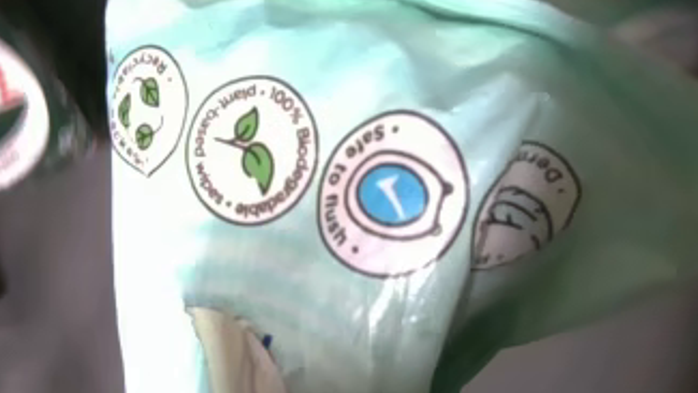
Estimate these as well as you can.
Could you tell me how far apart the spot at pixel (x=677, y=46) and the spot at pixel (x=59, y=329) really are? Tell me briefly. -> ~224 millimeters
Find the distance between the spot at pixel (x=74, y=71) and the camera. Tell me briefly. -> Maybe 206 millimeters.
Give me the range from the camera to the spot at pixel (x=74, y=222). Answer in a sentence. -> The camera is 228 millimeters from the spot at pixel (x=74, y=222).
Find the depth of the spot at pixel (x=647, y=18). Answer in a sentence. -> It's roughly 226 millimeters from the lens.
Could you work out the distance between the spot at pixel (x=74, y=71) and the spot at pixel (x=74, y=222)? Tell me briefly. -> Somewhere around 51 millimeters.
Kindly provide the distance between the spot at pixel (x=673, y=9) and the spot at pixel (x=647, y=18). Tell me briefly. -> Approximately 9 millimeters.
